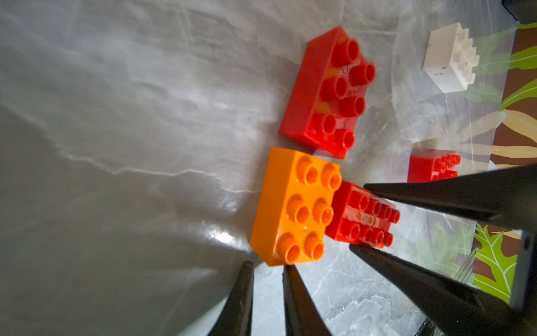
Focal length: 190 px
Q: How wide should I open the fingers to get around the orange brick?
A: 4 cm
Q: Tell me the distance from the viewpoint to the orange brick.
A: 8 cm
